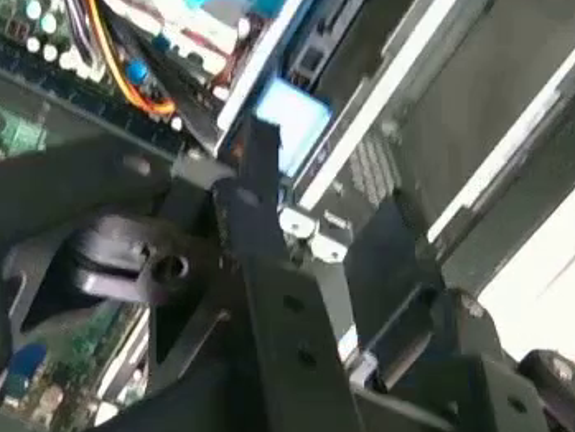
depth from camera for point column 247, row 292
I need it in centimeters. 9.1 centimetres
Checking: how far is point column 445, row 248 from my camera right now (centimeters)? 21.9 centimetres
Point column 35, row 65 — depth (centimeters)? 33.4 centimetres
Could you estimate how far point column 379, row 93 is from the camera (centimeters)? 20.9 centimetres
How far is point column 432, row 422 from me, looking through this camera (centimeters)? 9.2 centimetres
At what distance from the camera does point column 256, row 277 appear (centimeters)? 9.4 centimetres
How far is point column 180, row 371 from where the picture was taken (centimeters)? 10.4 centimetres
